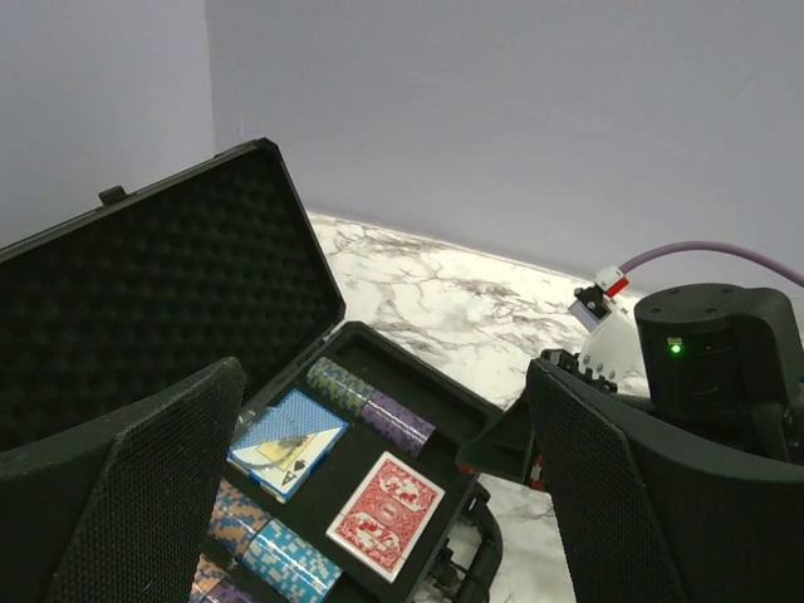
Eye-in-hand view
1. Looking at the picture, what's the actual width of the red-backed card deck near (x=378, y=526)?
0.063 meters
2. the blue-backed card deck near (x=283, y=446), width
0.088 meters
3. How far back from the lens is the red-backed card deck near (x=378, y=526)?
0.405 meters
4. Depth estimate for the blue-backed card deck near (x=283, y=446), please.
0.429 meters
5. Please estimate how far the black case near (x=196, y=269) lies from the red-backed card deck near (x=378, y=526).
0.274 meters
